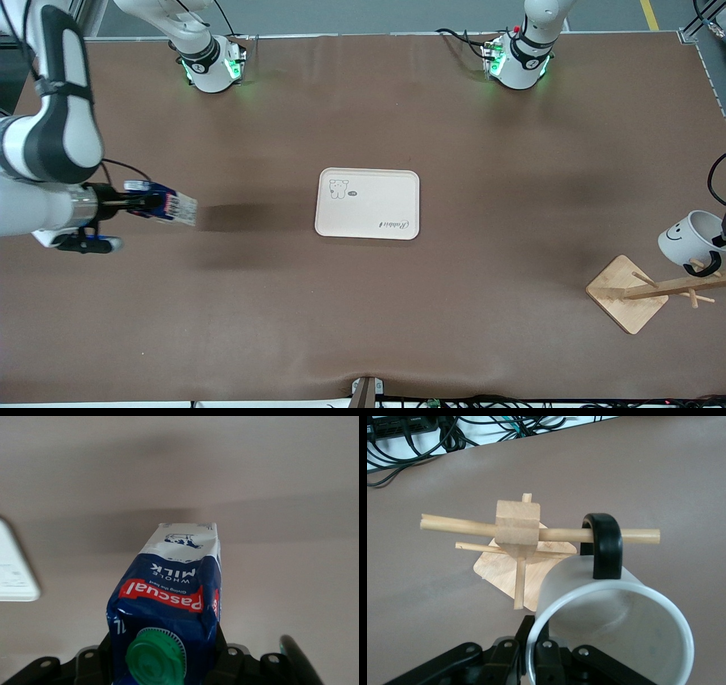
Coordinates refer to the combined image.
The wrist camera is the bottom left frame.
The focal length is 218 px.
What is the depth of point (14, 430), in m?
0.335
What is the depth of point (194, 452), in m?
0.327
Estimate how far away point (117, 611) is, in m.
0.112
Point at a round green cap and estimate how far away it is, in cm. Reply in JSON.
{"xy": [156, 659], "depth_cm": 10.5}
